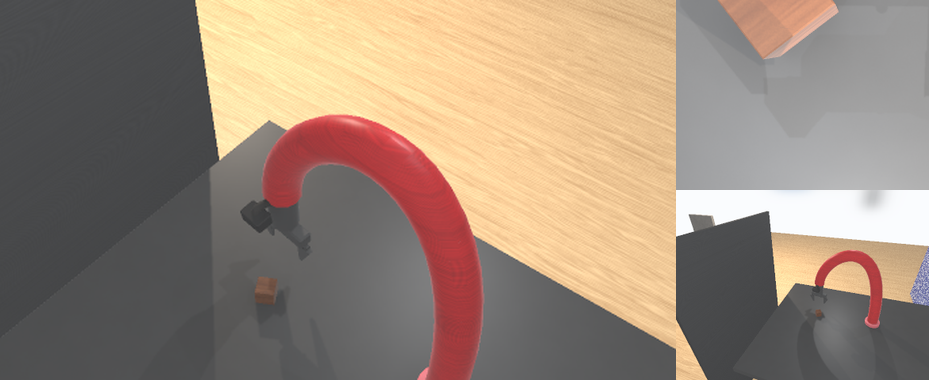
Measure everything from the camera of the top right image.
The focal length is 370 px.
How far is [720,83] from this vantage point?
0.182m

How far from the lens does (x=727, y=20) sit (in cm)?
17.8

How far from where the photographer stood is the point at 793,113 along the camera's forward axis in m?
0.180

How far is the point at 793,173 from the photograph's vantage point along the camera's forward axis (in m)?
0.184

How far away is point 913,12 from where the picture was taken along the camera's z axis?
0.165 m

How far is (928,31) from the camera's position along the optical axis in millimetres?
166

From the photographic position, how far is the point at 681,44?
18.2cm

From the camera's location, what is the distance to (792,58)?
17.6 cm
